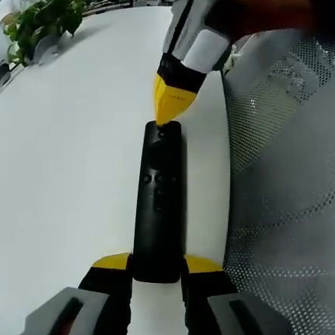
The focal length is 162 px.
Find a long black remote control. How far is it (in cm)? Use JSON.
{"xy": [159, 199], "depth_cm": 12.6}
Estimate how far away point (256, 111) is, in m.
0.143
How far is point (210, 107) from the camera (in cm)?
18.7
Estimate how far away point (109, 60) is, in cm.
25.4
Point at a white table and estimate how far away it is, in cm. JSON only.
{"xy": [59, 169], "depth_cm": 15.8}
